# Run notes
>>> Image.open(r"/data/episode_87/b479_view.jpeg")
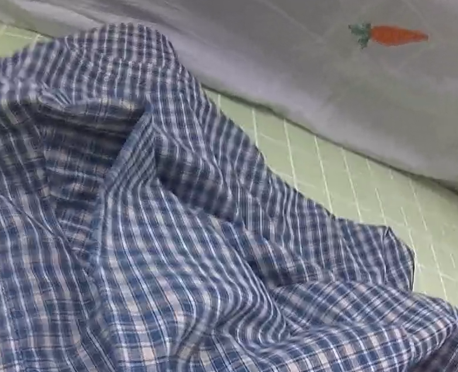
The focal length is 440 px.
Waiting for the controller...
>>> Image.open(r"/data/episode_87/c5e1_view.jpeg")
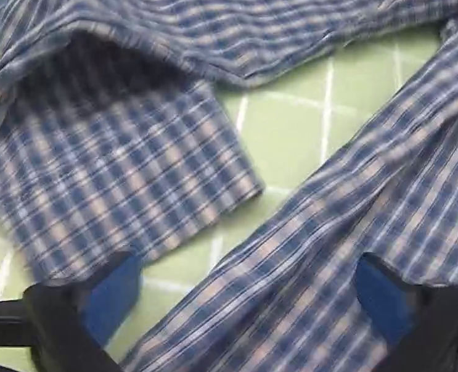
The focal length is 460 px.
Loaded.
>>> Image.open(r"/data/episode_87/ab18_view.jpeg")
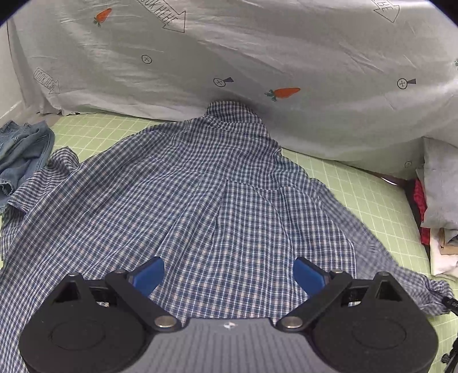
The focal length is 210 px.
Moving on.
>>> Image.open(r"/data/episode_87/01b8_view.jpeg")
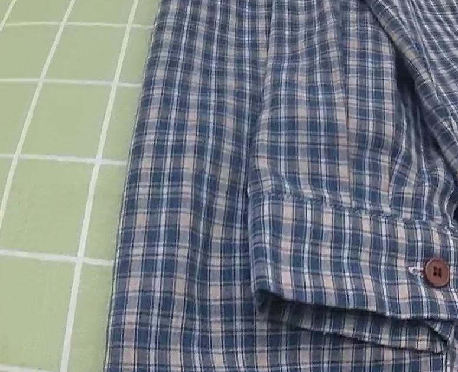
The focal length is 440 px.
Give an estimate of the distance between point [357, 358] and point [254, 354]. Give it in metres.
0.040 m
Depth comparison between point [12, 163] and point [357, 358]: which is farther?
point [12, 163]
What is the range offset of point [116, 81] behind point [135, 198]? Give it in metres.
0.043 m
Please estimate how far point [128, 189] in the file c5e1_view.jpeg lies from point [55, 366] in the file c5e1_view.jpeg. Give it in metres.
0.101 m
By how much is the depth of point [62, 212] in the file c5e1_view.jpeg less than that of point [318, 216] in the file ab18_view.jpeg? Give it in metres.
0.178 m
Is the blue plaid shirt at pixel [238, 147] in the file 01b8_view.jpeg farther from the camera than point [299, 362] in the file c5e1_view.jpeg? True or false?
true
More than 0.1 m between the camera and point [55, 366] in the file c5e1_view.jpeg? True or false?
false
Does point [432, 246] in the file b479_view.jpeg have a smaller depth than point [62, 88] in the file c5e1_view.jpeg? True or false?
false
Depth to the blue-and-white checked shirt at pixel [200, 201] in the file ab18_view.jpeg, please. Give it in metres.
0.332 m
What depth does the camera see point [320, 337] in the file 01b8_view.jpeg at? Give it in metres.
0.154 m
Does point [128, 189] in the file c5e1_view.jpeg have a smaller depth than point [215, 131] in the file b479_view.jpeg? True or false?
true
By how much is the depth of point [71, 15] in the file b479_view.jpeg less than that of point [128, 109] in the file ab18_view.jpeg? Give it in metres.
0.103 m
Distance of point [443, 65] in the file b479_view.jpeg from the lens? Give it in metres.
0.396 m
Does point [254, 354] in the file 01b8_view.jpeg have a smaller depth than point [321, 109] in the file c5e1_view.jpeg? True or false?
true
